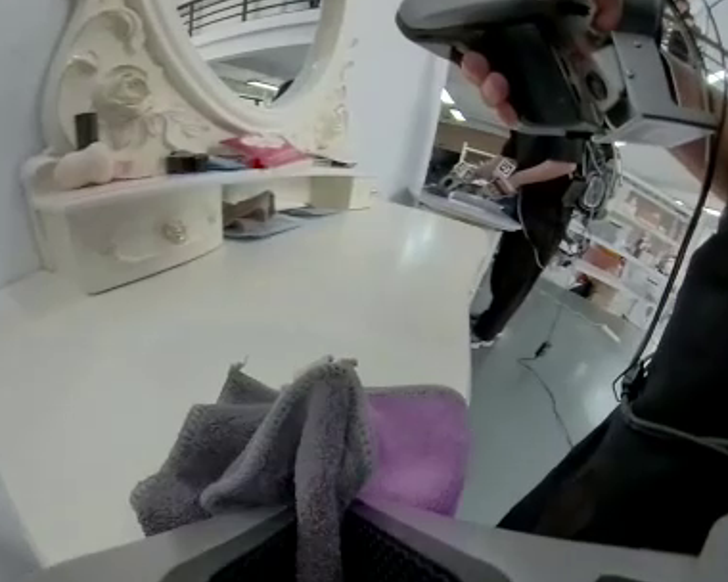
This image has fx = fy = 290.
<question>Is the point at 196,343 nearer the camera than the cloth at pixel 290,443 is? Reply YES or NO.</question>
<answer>NO</answer>
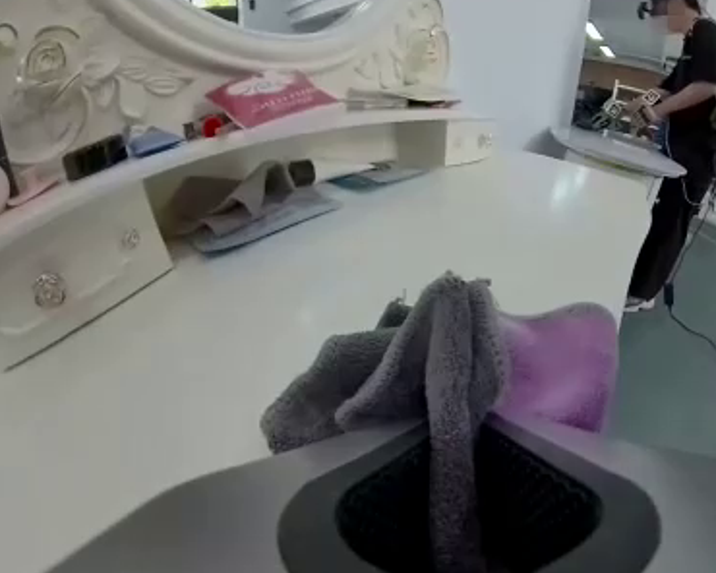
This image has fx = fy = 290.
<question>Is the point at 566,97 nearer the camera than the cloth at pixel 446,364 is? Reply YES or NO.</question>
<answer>NO</answer>
